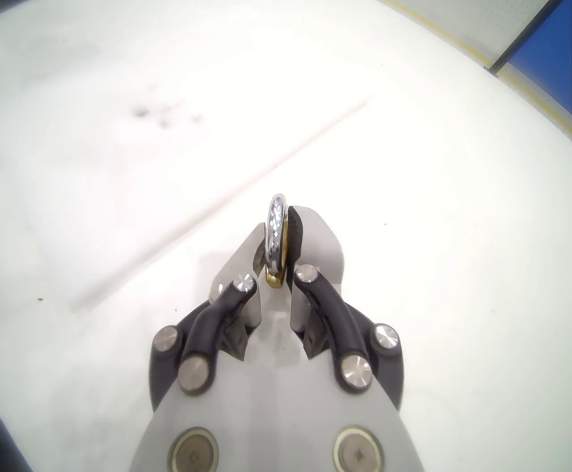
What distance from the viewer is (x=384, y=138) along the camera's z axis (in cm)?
20.9

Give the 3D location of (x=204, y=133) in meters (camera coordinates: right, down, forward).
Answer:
(-0.070, -0.080, 0.183)

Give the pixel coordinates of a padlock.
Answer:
[275, 233]

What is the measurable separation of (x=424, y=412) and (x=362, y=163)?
7.47 inches

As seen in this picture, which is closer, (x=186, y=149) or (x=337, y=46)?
(x=186, y=149)

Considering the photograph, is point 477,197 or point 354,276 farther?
point 477,197

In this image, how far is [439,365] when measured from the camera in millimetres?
141

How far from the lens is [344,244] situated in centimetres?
16.4

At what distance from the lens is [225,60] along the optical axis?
0.222m

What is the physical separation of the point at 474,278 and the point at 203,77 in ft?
1.002

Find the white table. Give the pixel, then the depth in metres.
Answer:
(402, 156), 0.204 metres

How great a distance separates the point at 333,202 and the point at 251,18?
0.270 meters

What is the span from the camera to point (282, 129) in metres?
0.197

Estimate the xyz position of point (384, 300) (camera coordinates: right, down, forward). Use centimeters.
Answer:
(7.1, 5.3, 15.3)

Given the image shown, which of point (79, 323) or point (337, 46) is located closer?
point (79, 323)

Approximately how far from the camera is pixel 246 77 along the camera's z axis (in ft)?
0.710

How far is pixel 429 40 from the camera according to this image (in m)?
0.282

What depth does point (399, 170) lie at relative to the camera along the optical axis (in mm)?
197

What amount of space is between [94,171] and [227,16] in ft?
0.825
